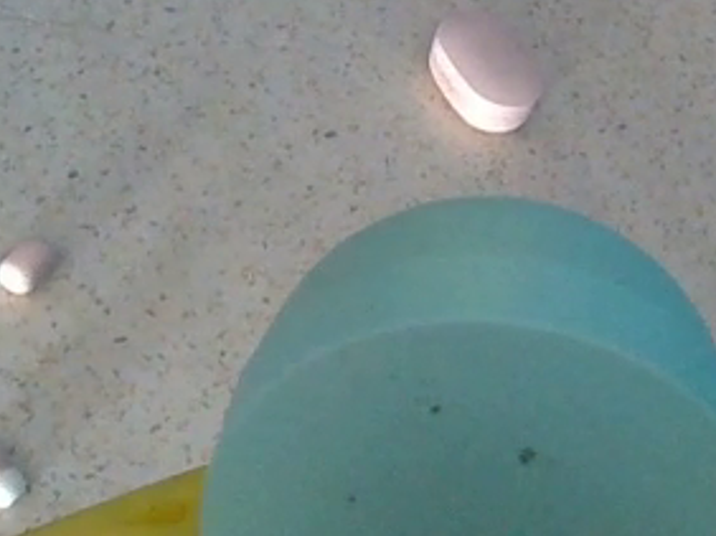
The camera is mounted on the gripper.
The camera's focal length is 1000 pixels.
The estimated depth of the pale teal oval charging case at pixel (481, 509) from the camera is 66 mm.
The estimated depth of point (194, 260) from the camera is 388 mm.
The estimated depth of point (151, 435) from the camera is 352 mm.
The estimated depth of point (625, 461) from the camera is 65 mm.
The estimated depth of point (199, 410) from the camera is 360 mm.
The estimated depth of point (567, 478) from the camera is 65 mm.
